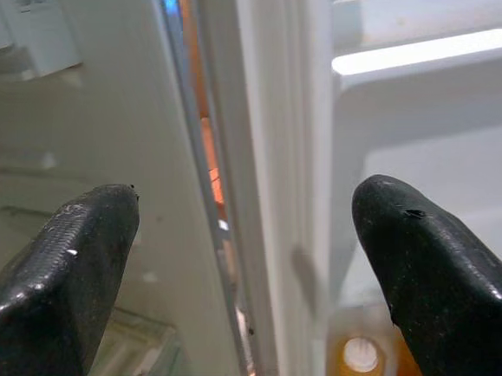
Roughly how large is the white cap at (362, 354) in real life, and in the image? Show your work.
Actual size ≈ 4.1 cm
Edges: (343, 354), (377, 354)
Size in the image = 377 - 343 = 34 px
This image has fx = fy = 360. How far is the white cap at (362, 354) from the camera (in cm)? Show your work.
Distance from the camera = focal length * actual size / size in the image = 360 * 4.1 / 34 = 43.4 cm
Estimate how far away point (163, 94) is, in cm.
27.3
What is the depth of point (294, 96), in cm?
18.9
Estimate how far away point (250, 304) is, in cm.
38.6
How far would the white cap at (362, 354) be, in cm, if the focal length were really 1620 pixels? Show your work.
Distance from the camera = focal length * actual size / size in the image = 1620 * 4.1 / 34 = 195.4 cm
